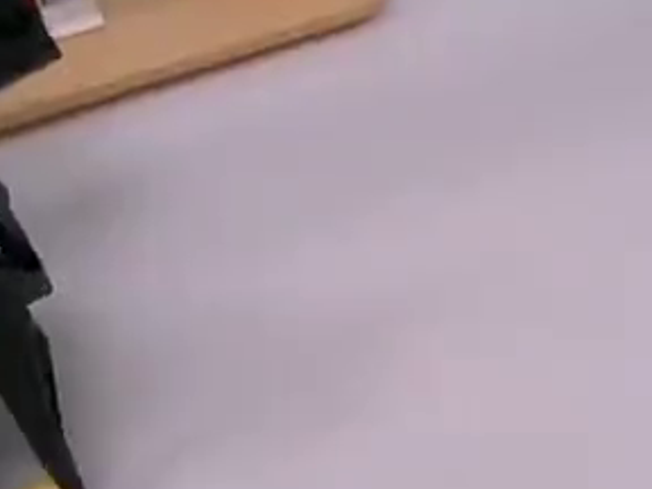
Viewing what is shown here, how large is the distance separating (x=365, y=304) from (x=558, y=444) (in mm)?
106

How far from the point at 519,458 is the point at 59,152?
289 mm

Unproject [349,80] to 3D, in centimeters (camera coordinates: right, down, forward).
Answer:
(1.4, -8.8, 50.6)

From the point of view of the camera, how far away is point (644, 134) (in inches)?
17.95

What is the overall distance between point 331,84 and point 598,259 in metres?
0.186

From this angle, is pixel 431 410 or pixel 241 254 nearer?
pixel 431 410

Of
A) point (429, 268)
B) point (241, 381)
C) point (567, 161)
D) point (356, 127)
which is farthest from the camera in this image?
point (356, 127)

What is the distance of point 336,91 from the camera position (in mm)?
500

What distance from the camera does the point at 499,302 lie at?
383mm

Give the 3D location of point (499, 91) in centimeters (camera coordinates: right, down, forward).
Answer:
(9.4, -8.2, 48.9)

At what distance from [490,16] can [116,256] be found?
26.7cm

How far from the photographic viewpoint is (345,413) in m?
0.349

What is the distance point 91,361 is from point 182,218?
8.9 centimetres

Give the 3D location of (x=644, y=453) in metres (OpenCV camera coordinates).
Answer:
(0.121, 0.079, 0.323)

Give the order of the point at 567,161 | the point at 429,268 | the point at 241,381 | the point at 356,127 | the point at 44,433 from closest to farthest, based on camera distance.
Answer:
the point at 44,433 < the point at 241,381 < the point at 429,268 < the point at 567,161 < the point at 356,127

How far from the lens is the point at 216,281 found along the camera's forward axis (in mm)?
406

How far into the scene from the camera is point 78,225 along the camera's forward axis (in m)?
0.440

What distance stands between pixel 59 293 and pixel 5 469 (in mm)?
92

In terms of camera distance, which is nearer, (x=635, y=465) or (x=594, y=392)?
(x=635, y=465)

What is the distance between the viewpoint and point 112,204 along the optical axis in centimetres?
44.9

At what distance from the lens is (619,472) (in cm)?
31.9

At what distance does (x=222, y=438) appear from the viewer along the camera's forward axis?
34.6 cm

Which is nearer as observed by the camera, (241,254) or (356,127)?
(241,254)
